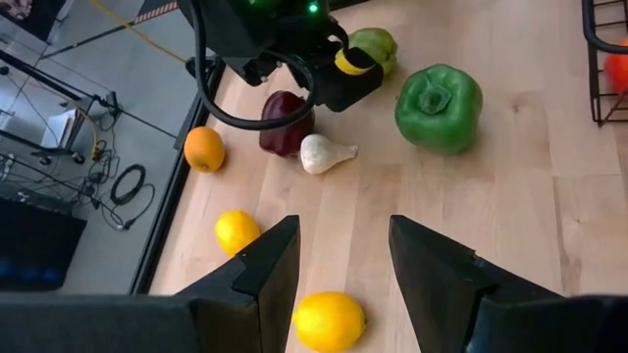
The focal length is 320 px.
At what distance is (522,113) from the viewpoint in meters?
0.323

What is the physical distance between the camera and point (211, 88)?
57.9 centimetres

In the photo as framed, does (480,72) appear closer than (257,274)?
No

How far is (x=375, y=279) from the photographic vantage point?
0.324m

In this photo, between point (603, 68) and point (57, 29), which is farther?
point (57, 29)

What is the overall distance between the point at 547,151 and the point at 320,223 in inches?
9.52

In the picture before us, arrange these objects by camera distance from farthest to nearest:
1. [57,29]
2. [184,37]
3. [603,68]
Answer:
[57,29]
[184,37]
[603,68]

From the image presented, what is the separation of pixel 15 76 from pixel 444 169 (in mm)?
3710

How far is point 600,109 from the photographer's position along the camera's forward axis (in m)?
0.290

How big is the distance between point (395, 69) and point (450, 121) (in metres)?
0.167

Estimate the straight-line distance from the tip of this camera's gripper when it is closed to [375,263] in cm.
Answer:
23.6

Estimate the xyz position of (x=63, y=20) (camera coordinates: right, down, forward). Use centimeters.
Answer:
(-358.5, -226.3, 445.2)

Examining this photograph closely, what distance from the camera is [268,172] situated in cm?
44.8

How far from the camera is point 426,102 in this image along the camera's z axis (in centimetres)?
29.3

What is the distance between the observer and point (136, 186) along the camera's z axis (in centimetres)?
213.6

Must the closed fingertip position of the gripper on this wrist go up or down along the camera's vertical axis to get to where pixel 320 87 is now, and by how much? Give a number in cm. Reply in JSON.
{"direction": "up", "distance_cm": 10.2}

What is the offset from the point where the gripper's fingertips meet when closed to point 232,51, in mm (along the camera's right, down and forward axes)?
(-78, -122, 145)

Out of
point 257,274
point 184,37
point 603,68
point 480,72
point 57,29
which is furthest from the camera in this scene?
point 57,29

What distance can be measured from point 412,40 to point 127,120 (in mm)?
2754

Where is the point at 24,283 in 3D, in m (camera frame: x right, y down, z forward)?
(-1.790, 0.636, 1.927)

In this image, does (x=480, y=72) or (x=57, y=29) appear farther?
(x=57, y=29)

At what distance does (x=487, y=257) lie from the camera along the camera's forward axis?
287mm

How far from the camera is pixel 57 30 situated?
168.44 inches

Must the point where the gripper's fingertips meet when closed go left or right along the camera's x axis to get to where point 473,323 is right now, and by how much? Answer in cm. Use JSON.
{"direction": "right", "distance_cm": 2.0}

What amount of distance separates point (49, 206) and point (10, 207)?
24.2cm

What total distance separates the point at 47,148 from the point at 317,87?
126.55 inches

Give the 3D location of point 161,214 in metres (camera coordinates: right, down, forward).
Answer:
(-0.242, 0.053, 0.493)
